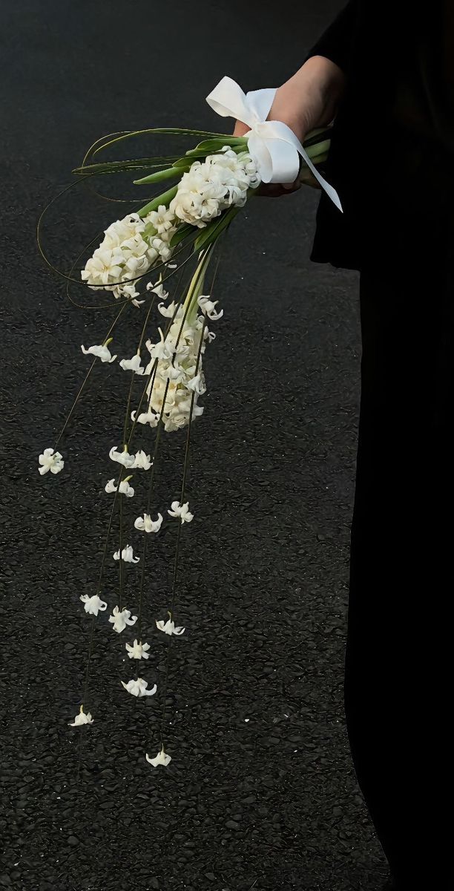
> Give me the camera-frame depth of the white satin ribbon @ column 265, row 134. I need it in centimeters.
about 133.4 cm
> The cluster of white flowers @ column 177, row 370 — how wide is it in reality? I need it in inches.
about 1.9 in
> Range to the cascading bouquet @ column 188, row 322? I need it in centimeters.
about 137.3 cm
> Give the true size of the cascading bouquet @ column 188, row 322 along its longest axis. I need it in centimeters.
about 55.3 cm
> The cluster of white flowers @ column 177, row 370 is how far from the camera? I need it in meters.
about 1.331 m
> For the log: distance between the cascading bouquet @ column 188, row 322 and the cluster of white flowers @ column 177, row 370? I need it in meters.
about 0.060 m
